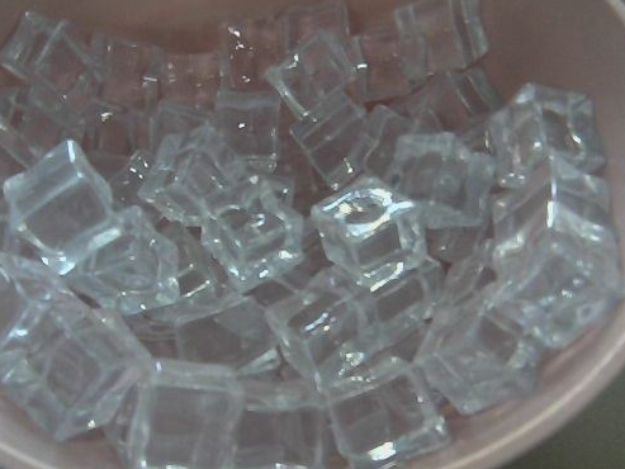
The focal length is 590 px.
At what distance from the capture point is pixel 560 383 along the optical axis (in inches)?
5.25

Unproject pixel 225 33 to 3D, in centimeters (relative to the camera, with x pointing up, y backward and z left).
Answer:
(8.1, -24.0, 3.5)

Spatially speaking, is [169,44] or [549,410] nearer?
[549,410]

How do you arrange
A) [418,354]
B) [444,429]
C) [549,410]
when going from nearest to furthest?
1. [549,410]
2. [444,429]
3. [418,354]

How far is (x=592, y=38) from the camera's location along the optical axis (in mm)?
186

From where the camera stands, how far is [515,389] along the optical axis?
5.78 inches

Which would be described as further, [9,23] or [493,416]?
[9,23]

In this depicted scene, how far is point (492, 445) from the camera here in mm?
121

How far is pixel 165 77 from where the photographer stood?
9.50 inches

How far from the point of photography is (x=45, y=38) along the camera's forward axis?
0.725ft

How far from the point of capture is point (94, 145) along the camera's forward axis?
8.94 inches

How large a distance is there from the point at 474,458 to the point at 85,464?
84mm

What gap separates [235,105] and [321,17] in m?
0.050

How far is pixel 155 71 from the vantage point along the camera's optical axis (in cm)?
24.0

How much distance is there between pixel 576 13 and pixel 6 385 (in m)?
0.195

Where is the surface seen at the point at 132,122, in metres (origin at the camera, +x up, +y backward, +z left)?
(0.045, -0.235, 0.072)

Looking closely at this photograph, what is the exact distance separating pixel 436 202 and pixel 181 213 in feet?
0.289

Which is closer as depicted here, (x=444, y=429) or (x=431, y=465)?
(x=431, y=465)

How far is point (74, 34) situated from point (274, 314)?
0.138 meters

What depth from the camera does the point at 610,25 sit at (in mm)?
179

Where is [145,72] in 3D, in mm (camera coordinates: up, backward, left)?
(66, -239, 68)

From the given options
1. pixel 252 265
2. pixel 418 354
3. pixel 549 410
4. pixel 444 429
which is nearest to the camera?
pixel 549 410

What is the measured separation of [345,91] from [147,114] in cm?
7.9
